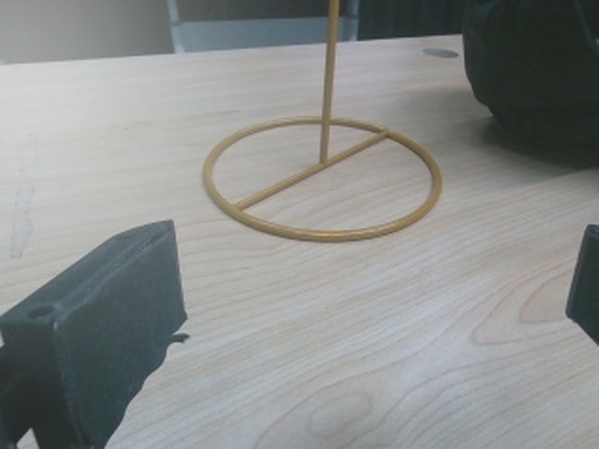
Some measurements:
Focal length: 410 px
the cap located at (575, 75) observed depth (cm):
23.8
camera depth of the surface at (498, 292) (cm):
18.8
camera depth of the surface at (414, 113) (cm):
37.0
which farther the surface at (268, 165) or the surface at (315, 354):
surface at (268, 165)
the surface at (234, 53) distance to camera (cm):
51.4
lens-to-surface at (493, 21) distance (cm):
25.6
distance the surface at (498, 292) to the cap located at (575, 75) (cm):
15.6
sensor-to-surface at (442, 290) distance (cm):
19.0
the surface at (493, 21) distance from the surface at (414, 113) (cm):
12.0
